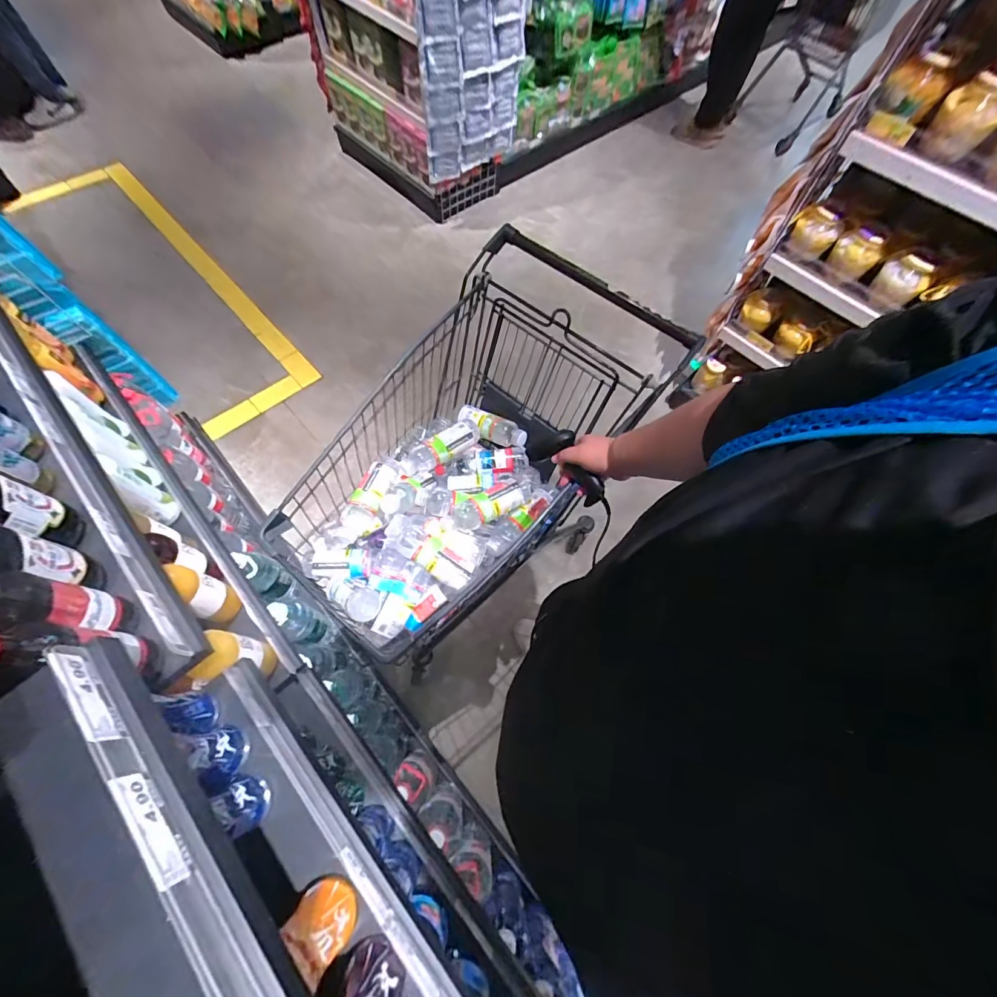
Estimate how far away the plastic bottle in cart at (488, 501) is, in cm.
93.6
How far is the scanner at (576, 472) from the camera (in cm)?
75.5
